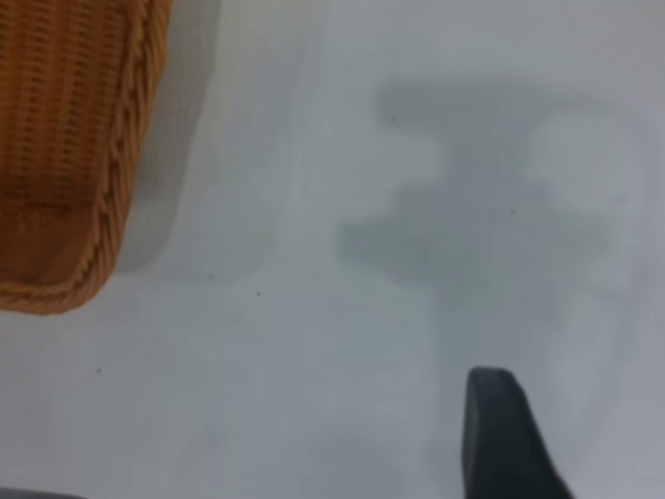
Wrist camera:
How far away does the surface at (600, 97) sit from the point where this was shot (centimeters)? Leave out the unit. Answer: 40.1
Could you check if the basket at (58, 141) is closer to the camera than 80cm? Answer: Yes
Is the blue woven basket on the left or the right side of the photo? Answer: The woven basket is on the left, but it is brown rather than blue.
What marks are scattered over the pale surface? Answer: Small dark specks
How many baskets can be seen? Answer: There is one basket in view.
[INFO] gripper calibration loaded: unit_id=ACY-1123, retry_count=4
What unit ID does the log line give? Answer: ACY-1123
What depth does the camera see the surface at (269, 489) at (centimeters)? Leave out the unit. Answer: 43.8
